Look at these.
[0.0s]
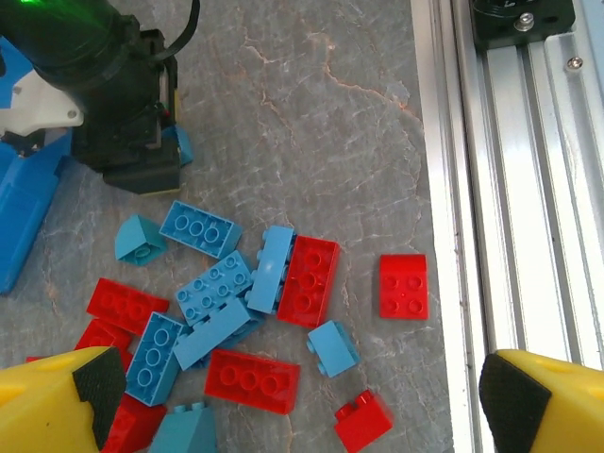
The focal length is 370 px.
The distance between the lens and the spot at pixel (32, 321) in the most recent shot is 35.7 centimeters.
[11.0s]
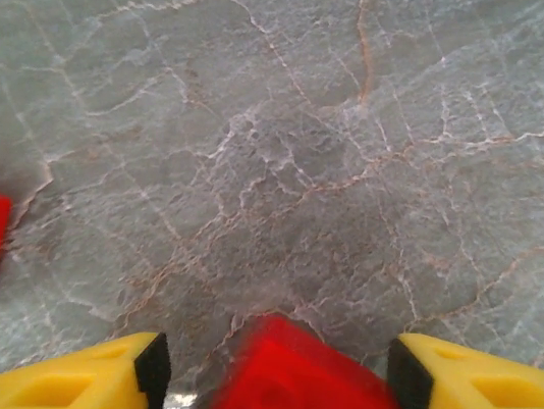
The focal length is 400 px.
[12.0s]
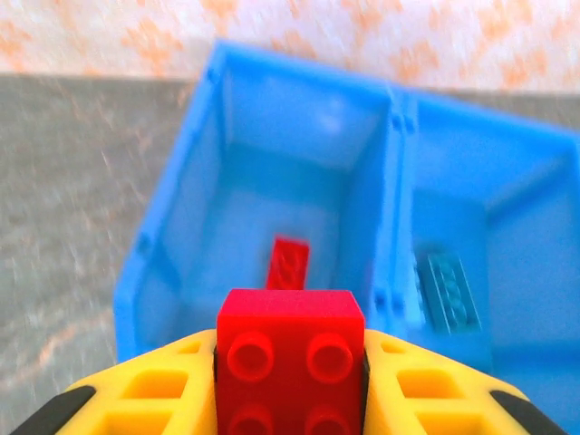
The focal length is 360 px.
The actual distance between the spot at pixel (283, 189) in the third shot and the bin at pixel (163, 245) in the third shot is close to 15.5 centimeters.
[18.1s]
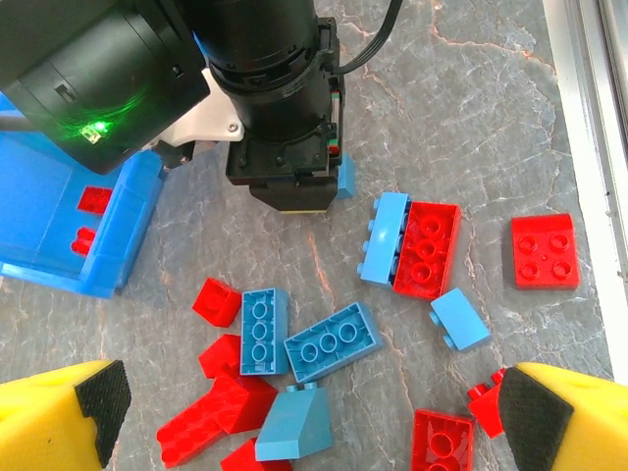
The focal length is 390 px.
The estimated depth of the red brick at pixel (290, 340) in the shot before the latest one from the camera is 7.1 centimeters.
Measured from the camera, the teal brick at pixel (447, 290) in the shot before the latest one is 31.0 centimeters away.
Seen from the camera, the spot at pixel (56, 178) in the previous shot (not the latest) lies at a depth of 32.9 centimeters.
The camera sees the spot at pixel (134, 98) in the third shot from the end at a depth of 9.4 centimeters.
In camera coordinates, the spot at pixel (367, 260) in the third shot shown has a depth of 23.3 centimeters.
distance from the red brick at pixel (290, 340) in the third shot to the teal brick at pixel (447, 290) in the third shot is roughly 27.9 centimeters
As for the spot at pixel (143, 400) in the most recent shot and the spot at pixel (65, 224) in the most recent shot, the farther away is the spot at pixel (65, 224) in the most recent shot.
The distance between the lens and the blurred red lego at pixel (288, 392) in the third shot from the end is 7.7 centimeters.
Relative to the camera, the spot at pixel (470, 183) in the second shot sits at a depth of 9.4 centimeters.
